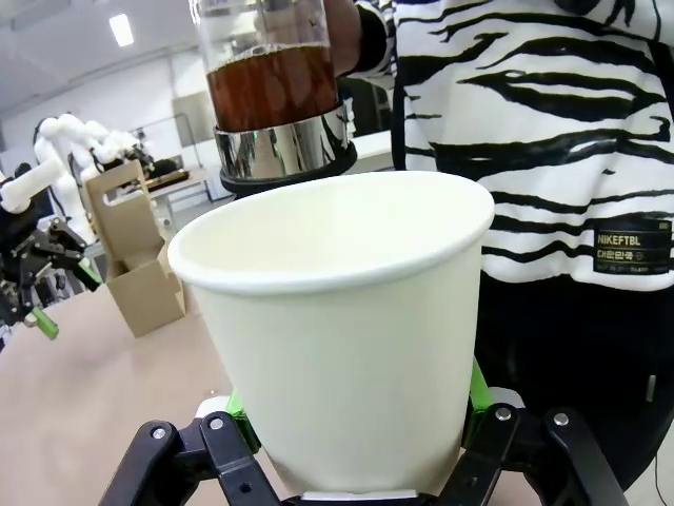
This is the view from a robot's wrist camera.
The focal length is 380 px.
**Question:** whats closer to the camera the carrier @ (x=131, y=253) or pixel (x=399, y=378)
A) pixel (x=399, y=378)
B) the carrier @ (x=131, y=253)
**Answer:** A)

